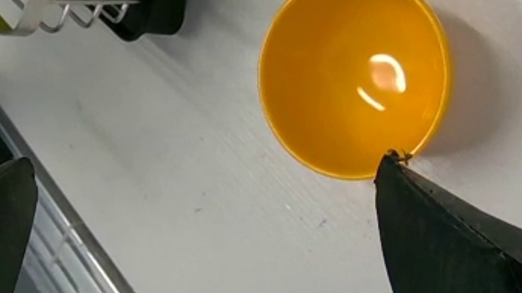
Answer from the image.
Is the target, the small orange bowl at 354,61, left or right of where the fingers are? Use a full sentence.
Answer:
Relative to my fingers, the small orange bowl at 354,61 is on my right.
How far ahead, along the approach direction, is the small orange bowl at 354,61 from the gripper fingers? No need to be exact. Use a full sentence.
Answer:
The forward distance from the fingertips along the tool axis to the small orange bowl at 354,61 is 16 centimetres.
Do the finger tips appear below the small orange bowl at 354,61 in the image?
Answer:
Yes.
